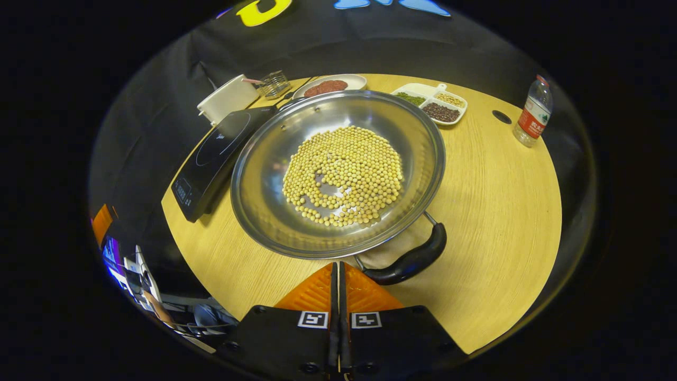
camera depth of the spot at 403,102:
0.188m
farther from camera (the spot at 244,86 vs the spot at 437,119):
The spot at 244,86
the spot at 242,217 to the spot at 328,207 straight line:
0.108m
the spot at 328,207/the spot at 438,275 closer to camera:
The spot at 438,275
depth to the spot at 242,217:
0.173m
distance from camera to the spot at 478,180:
0.186m
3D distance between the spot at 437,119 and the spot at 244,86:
0.658m
